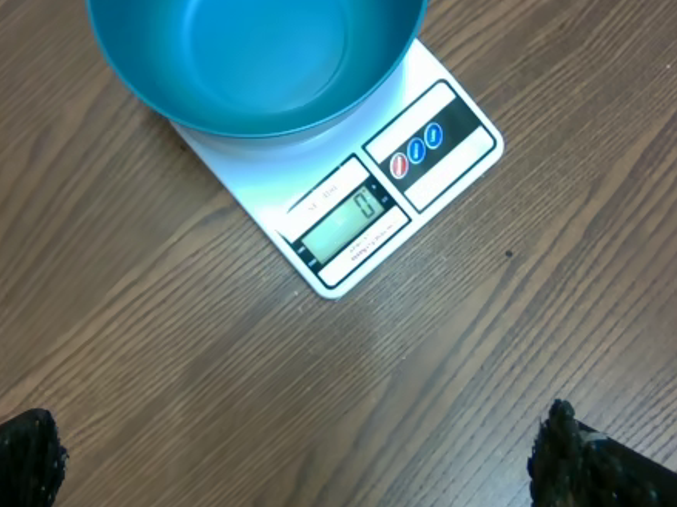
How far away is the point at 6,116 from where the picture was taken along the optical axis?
336mm

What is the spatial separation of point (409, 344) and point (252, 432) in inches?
4.55

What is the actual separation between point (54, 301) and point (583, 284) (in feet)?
1.140

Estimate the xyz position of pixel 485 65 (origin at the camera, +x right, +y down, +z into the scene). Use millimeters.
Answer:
(97, -126, 344)

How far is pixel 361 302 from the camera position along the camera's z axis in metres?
0.326

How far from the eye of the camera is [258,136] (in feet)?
0.760

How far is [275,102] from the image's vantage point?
0.303 m

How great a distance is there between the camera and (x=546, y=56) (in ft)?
1.131

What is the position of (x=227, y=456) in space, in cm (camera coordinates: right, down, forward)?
(-7.2, 13.1, 31.5)

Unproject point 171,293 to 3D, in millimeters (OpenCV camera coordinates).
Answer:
(-111, 27, 325)

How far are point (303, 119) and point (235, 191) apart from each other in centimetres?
6.2

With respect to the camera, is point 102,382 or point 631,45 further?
point 631,45

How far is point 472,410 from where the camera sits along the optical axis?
32.1 centimetres

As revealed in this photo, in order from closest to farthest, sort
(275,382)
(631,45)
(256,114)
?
(256,114) → (275,382) → (631,45)

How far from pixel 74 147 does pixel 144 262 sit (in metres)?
0.096

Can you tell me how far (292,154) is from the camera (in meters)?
0.311

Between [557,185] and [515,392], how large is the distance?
0.446ft

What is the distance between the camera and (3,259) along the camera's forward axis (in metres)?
0.326

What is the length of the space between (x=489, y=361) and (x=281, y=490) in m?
0.156

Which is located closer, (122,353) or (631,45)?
(122,353)

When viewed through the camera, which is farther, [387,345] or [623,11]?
[623,11]

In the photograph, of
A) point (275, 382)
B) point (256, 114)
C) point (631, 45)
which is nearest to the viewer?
point (256, 114)

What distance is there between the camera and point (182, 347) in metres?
0.322
